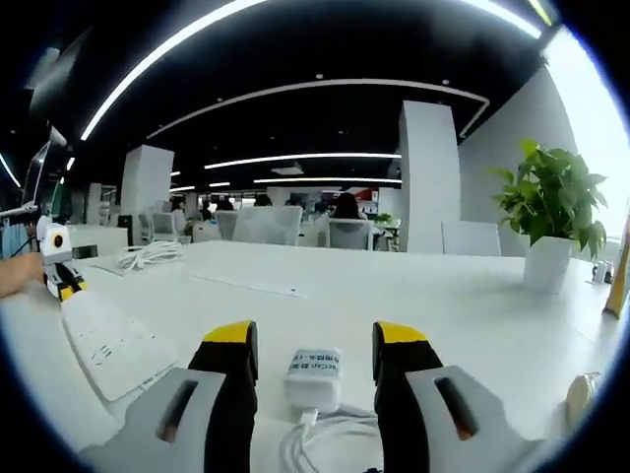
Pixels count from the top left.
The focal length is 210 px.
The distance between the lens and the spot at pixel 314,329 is 242 millimetres.
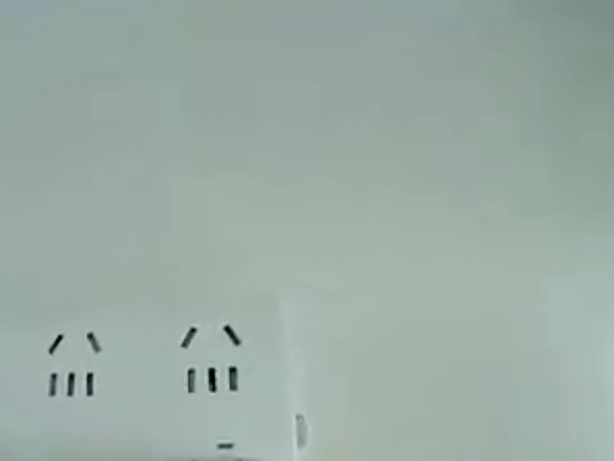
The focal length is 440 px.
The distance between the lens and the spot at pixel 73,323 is 150 millimetres.
